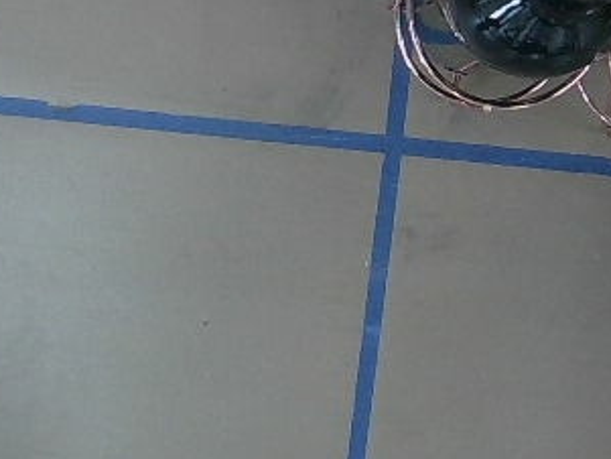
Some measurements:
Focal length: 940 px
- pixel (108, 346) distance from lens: 20.8 inches
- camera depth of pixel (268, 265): 20.5 inches
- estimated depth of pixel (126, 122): 20.1 inches
